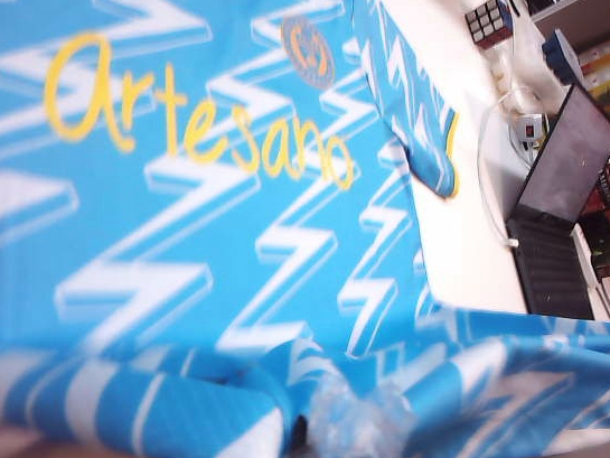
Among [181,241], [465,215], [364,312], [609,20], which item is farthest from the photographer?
[609,20]

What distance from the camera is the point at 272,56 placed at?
0.437m

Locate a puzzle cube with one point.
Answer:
(487,19)

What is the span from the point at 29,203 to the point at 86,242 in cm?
3.3

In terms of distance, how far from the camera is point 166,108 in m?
0.342

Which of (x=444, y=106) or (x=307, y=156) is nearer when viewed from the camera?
(x=307, y=156)

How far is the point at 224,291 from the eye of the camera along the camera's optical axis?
33.1cm

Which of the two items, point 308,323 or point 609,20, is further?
point 609,20

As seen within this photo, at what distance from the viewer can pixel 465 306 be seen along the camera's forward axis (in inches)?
23.21

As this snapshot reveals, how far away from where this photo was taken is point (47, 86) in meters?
0.286

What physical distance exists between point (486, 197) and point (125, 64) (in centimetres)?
55.7

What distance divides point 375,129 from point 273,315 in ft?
0.837

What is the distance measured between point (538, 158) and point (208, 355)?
608 mm

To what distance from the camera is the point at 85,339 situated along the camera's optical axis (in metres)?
0.260

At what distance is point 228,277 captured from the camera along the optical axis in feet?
1.106

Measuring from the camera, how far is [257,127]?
0.400 meters

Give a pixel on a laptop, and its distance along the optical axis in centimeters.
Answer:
[560, 185], 79.9 centimeters

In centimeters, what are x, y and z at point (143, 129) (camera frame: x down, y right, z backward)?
(-6.2, -10.0, -32.4)

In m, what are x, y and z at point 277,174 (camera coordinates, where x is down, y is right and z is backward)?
(-0.043, -0.022, -0.402)
